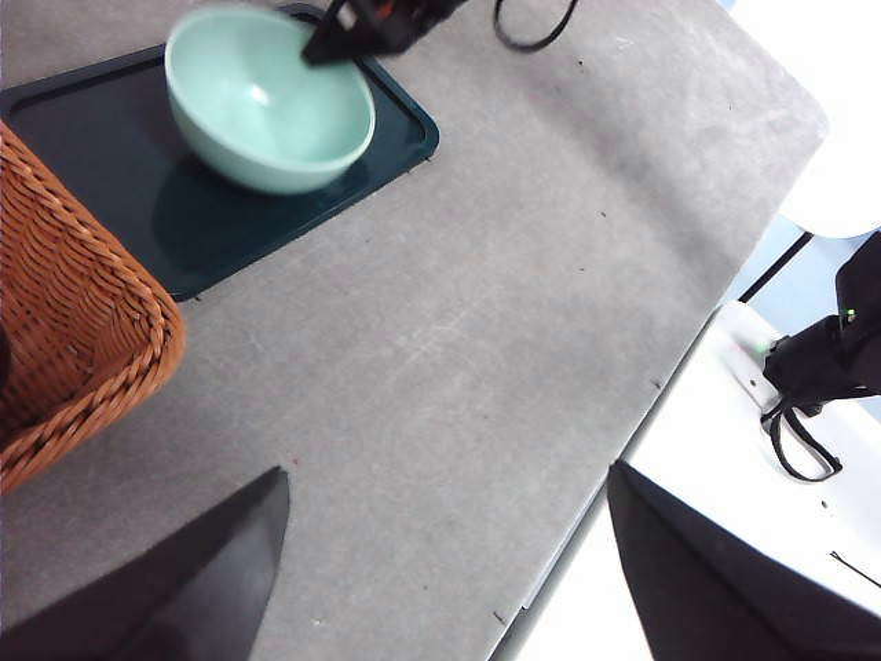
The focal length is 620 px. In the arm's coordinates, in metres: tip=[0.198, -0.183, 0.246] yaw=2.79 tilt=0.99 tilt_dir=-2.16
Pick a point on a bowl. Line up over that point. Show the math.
Bowl: pixel (277, 123)
Where the gripper would land: (293, 640)
Error right in the image ≈ -0.057 m
Error up in the image ≈ 0.307 m
Image right, in the arm's axes = (cos(yaw), sin(yaw)) = (cos(2.79), sin(2.79)) = (-0.939, 0.344)
Image up, in the arm's axes = (-sin(yaw), cos(yaw)) = (-0.344, -0.939)
Move = error right * image right + error up * image up = -0.057 * (-0.939, 0.344) + 0.307 * (-0.344, -0.939) = (-0.052, -0.308) m
Goal = tip + move = (0.198, -0.183) + (-0.052, -0.308) = (0.146, -0.491) m
Distance to move = sqrt((-0.052)^2 + (-0.308)^2) = 0.312 m
Lined up already (within 0.02 m)? 0.312 >= 0.02, so no
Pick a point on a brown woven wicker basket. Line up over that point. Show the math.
Brown woven wicker basket: pixel (92, 327)
Where the gripper would land: (293, 640)
Error right in the image ≈ -0.119 m
Error up in the image ≈ 0.126 m
Image right, in the arm's axes = (cos(yaw), sin(yaw)) = (cos(2.79), sin(2.79)) = (-0.939, 0.344)
Image up, in the arm's axes = (-sin(yaw), cos(yaw)) = (-0.344, -0.939)
Move = error right * image right + error up * image up = -0.119 * (-0.939, 0.344) + 0.126 * (-0.344, -0.939) = (0.068, -0.159) m
Goal = tip + move = (0.198, -0.183) + (0.068, -0.159) = (0.266, -0.342) m
Distance to move = sqrt(0.068^2 + (-0.159)^2) = 0.173 m
Lined up already (within 0.02 m)? 0.173 >= 0.02, so no
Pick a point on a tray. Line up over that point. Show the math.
Tray: pixel (99, 124)
Where the gripper would land: (293, 640)
Error right in the image ≈ -0.158 m
Error up in the image ≈ 0.274 m
Image right, in the arm's axes = (cos(yaw), sin(yaw)) = (cos(2.79), sin(2.79)) = (-0.939, 0.344)
Image up, in the arm's axes = (-sin(yaw), cos(yaw)) = (-0.344, -0.939)
Move = error right * image right + error up * image up = -0.158 * (-0.939, 0.344) + 0.274 * (-0.344, -0.939) = (0.054, -0.312) m
Goal = tip + move = (0.198, -0.183) + (0.054, -0.312) = (0.252, -0.495) m
Distance to move = sqrt(0.054^2 + (-0.312)^2) = 0.317 m
Lined up already (within 0.02 m)? 0.317 >= 0.02, so no
